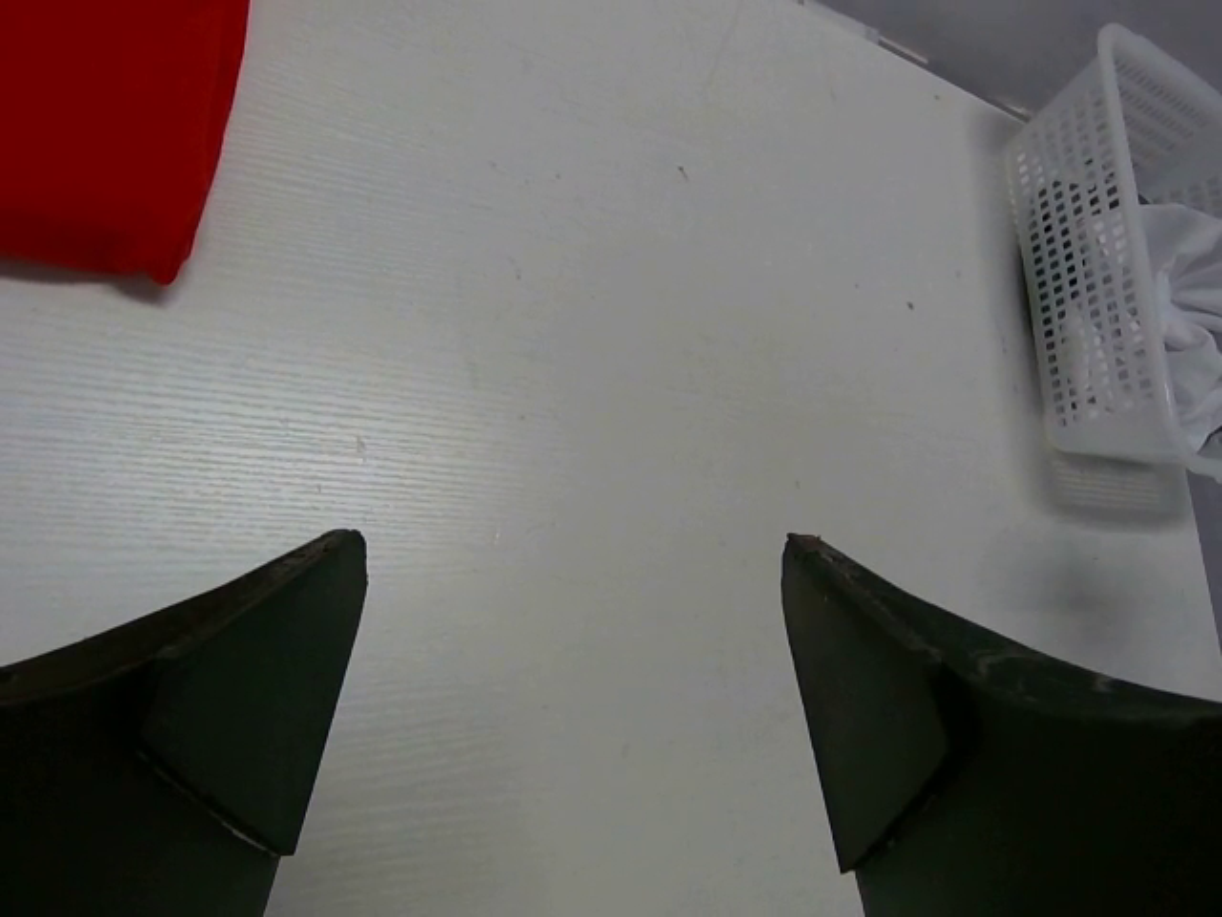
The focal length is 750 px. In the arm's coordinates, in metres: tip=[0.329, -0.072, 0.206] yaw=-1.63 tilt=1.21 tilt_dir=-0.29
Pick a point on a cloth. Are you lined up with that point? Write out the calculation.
Cloth: pixel (117, 90)
Going straight down, the gripper lands at: (343, 610)
Gap right in the image ~ -0.107 m
Gap up in the image ~ 0.184 m
Image right, in the arm's axes = (cos(yaw), sin(yaw)) = (cos(-1.63), sin(-1.63)) = (-0.059, -0.998)
Image up, in the arm's axes = (-sin(yaw), cos(yaw)) = (0.998, -0.059)
Move = gap right * image right + gap up * image up = -0.107 * (-0.059, -0.998) + 0.184 * (0.998, -0.059) = (0.190, 0.096) m
Goal = tip + move = (0.329, -0.072) + (0.190, 0.096) = (0.519, 0.024) m
Distance to move = sqrt(0.190**2 + 0.096**2) = 0.213 m
Lined up (within 0.02 m)? 0.213 >= 0.02, so no
